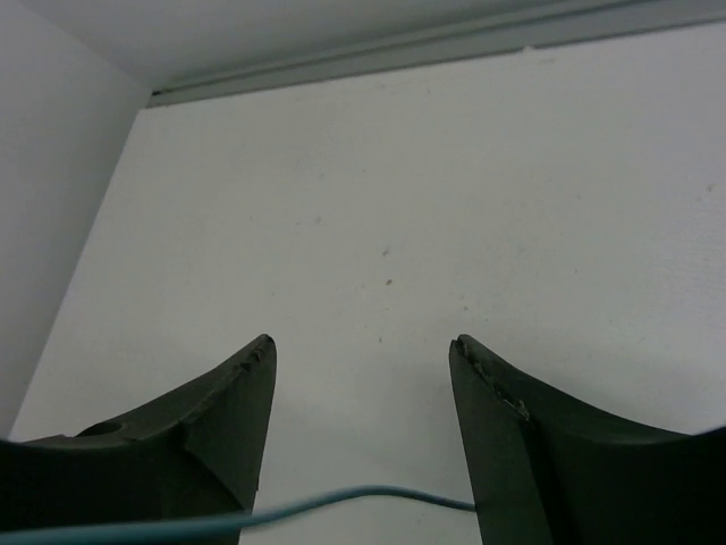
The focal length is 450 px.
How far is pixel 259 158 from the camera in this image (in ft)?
1.663

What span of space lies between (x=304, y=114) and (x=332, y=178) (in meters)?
0.105

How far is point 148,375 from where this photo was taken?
502mm

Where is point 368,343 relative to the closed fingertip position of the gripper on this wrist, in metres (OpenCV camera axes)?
(0.002, 0.031, 0.208)

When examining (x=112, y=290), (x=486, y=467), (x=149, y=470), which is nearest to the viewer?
(x=149, y=470)

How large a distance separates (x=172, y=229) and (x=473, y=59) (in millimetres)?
401

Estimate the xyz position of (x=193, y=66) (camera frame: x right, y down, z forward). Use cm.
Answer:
(-26.6, -31.7, 67.1)

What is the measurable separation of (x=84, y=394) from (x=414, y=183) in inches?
19.55

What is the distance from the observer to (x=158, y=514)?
0.066 m

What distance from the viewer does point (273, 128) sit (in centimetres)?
50.8

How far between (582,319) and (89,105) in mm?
823

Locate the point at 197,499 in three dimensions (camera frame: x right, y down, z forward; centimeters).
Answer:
(-3.1, 4.1, 8.1)

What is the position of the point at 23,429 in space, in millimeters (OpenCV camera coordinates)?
(-486, 217, 621)

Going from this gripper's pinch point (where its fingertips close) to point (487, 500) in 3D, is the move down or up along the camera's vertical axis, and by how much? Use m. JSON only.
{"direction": "down", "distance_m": 0.032}

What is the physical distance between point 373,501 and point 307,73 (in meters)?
0.455

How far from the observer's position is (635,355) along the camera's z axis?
0.839ft

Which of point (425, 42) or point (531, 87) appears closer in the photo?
point (531, 87)

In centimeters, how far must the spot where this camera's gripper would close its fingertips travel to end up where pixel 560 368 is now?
17.8

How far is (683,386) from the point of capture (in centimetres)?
23.9

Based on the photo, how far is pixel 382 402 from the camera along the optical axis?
0.334 metres

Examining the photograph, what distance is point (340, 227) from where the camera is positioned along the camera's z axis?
0.408 m

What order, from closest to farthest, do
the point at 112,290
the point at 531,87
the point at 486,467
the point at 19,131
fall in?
the point at 486,467
the point at 531,87
the point at 112,290
the point at 19,131

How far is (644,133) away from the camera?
0.948 ft

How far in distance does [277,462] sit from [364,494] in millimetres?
91

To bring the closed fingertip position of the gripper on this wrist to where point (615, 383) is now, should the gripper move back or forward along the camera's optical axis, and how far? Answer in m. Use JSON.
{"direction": "forward", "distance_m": 0.108}

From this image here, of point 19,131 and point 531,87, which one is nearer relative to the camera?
point 531,87

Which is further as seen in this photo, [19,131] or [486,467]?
[19,131]
